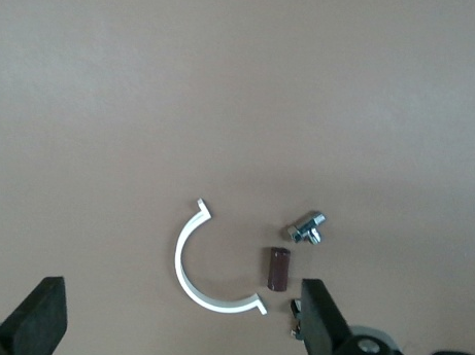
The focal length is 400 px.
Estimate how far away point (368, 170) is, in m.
0.61
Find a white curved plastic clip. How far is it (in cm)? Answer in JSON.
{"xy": [219, 306], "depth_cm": 60.6}
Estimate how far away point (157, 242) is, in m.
0.61
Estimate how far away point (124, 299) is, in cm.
61.7
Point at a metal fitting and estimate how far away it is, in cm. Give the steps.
Pixel: (304, 228)
Edges: (305, 239), (308, 212)
Size in pixels = √((308 − 305)² + (239 − 212)²) = 27 px
Actual size ≈ 4.2 cm
Depth = focal length × actual size ÷ size in pixels = 400 × 4.2 ÷ 27 = 62.2 cm
